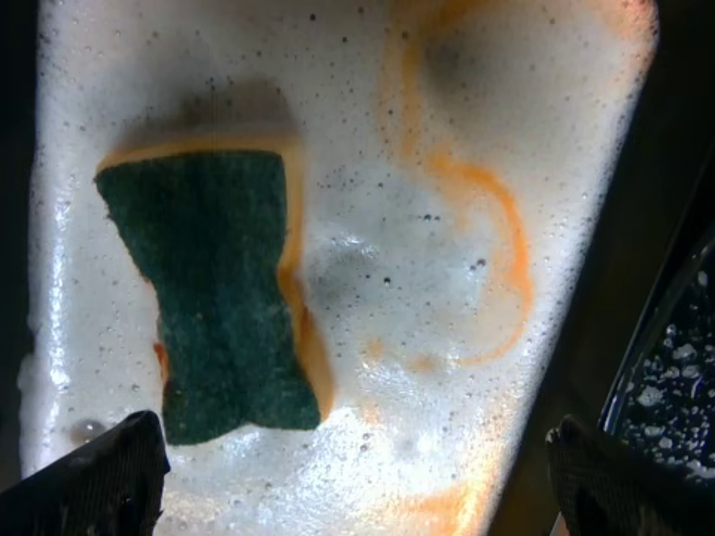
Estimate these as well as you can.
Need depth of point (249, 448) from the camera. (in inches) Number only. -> 7.2
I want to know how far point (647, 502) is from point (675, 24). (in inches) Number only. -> 6.1
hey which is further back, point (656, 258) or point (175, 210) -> point (656, 258)
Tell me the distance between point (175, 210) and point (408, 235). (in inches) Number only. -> 3.0
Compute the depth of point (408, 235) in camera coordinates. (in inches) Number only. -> 6.5
